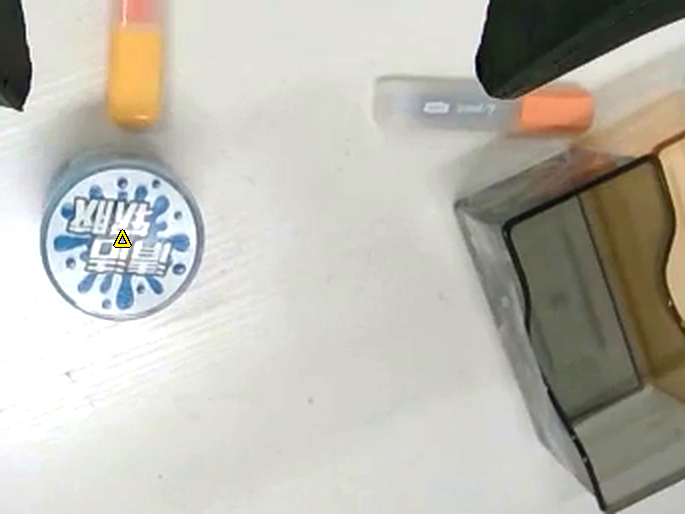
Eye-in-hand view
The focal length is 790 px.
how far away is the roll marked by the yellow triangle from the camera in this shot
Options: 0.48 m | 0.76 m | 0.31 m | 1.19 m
0.31 m
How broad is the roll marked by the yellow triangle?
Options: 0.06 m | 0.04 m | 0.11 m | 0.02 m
0.06 m
